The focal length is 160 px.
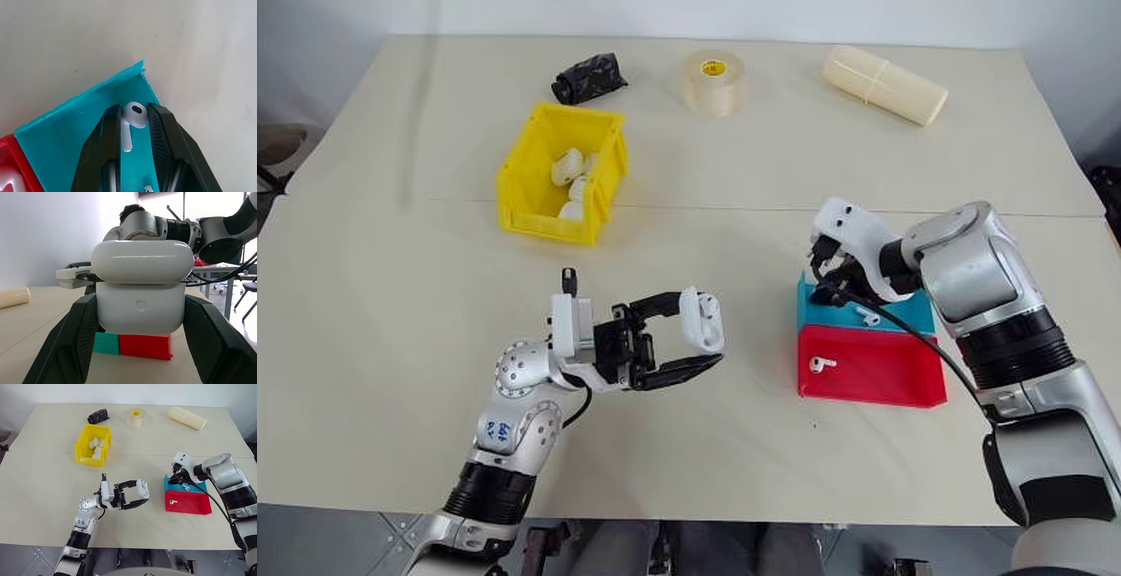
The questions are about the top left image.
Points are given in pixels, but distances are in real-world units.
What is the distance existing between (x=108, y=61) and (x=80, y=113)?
0.040 m

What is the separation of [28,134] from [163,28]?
115mm

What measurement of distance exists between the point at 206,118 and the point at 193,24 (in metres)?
0.070

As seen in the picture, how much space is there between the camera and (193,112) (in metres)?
0.114

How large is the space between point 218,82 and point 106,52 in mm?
84

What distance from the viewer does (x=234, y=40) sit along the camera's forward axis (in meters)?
0.116

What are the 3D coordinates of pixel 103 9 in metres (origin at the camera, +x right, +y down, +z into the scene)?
(-0.016, -0.063, 0.114)

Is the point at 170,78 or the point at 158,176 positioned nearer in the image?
the point at 158,176

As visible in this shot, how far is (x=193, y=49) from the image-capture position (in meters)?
0.115

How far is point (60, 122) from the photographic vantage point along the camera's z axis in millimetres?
101

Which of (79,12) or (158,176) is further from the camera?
(79,12)

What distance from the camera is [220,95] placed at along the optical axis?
11.5cm

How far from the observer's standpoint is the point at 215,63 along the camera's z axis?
115 mm

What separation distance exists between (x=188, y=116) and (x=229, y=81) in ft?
0.133

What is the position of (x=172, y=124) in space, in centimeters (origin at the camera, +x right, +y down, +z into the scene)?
(2.0, 1.3, 7.0)

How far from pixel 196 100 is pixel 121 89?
5.5cm

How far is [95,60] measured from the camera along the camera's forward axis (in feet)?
0.360

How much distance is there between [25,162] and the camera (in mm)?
91

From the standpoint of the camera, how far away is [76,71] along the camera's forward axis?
0.353 feet

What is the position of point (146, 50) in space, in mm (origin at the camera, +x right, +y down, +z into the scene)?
(14, -33, 113)
